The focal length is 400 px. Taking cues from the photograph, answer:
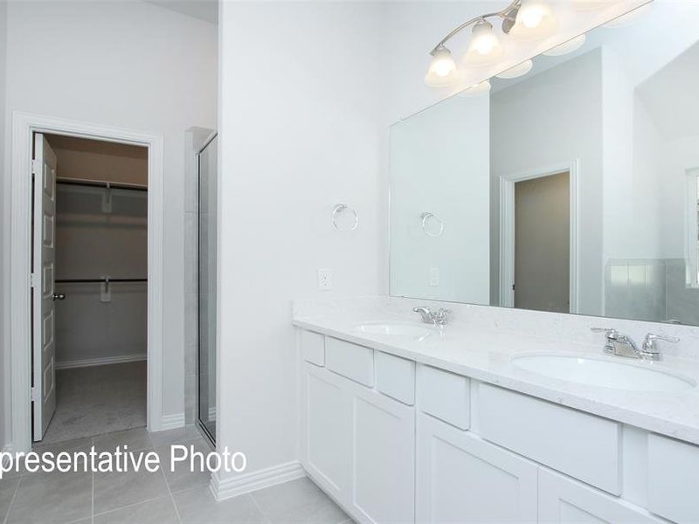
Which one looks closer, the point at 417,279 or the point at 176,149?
the point at 417,279

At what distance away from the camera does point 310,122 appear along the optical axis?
2163 mm

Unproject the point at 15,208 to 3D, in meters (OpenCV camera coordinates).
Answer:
(-1.89, -0.30, 2.30)

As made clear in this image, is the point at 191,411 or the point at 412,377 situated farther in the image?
the point at 191,411

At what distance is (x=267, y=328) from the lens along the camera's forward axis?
203 centimetres

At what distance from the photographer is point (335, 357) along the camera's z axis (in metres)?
1.77

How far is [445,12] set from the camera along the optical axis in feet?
6.46

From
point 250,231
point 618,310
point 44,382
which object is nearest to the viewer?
point 618,310

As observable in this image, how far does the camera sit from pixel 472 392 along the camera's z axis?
1.13 metres

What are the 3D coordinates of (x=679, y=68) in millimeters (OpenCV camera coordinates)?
(1015, -595, 1204)

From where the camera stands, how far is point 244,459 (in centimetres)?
197

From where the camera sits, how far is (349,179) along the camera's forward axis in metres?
2.29

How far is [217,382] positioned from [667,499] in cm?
180

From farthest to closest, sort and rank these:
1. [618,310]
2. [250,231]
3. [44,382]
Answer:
[44,382] > [250,231] > [618,310]

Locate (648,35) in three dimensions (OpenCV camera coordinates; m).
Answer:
(0.97, -0.73, 1.27)

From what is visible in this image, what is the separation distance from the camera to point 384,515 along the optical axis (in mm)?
1464

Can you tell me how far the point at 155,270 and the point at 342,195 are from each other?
4.52 feet

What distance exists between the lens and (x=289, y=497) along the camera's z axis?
6.26 ft

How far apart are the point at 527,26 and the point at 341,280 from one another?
1.44 metres

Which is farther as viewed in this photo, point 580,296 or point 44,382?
point 44,382

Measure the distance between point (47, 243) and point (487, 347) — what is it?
2.81m

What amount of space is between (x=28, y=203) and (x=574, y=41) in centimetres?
286

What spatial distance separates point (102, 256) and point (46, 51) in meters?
2.56
